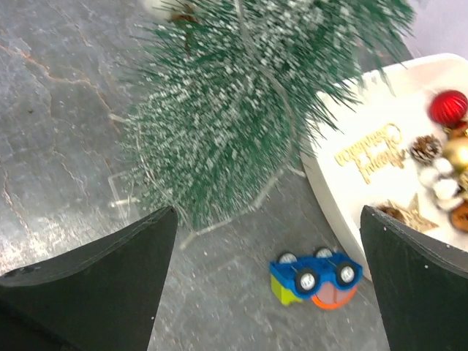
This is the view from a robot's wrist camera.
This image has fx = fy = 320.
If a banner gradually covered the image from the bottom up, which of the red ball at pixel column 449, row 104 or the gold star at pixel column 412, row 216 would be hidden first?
the gold star
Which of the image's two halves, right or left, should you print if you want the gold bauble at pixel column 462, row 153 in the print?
right
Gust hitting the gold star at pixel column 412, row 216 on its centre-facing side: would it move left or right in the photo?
right
